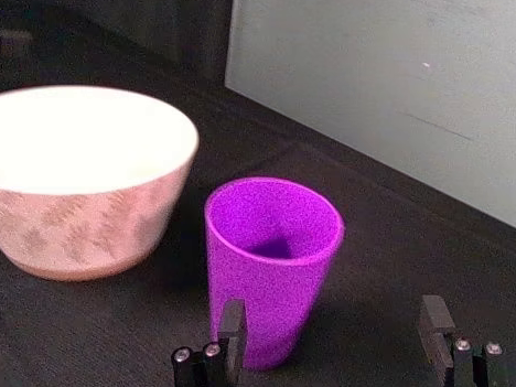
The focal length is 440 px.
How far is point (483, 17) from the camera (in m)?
0.629
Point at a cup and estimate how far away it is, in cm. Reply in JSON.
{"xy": [273, 230], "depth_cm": 23.9}
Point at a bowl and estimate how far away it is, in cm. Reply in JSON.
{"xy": [70, 172], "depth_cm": 30.9}
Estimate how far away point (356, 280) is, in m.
0.300
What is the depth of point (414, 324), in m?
0.276
